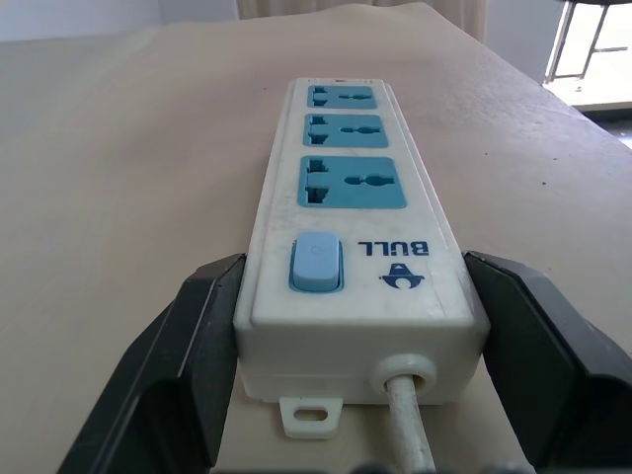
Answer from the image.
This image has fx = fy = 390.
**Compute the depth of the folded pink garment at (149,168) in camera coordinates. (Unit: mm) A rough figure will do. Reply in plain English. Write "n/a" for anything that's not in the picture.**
n/a

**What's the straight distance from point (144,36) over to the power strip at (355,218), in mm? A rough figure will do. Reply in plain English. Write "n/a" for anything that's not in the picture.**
About 544 mm, straight-line.

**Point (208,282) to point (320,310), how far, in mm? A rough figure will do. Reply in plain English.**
Somewhere around 24 mm.

